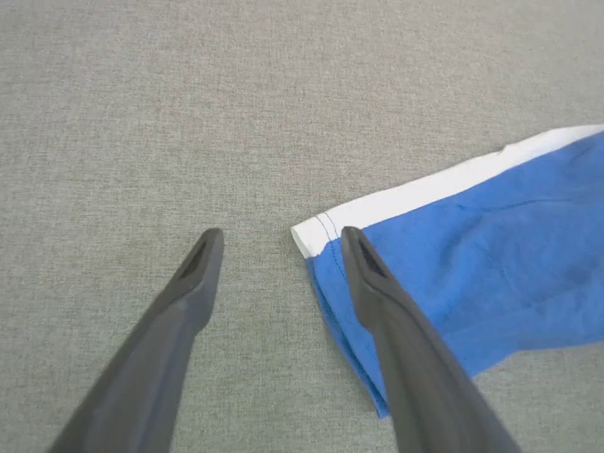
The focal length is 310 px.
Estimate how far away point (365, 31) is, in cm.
20.6
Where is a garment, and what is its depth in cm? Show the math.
Location: (521, 240)
Endpoints: (477, 158), (536, 349)
Span in pixels = √((536 − 477)² + (349 − 158)²) = 200 px
Real span ≈ 10.5 cm
Distance = focal length × real span ÷ span in pixels = 310 × 10.5 ÷ 200 = 16.3 cm
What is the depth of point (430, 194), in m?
0.170
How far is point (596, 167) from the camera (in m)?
0.175
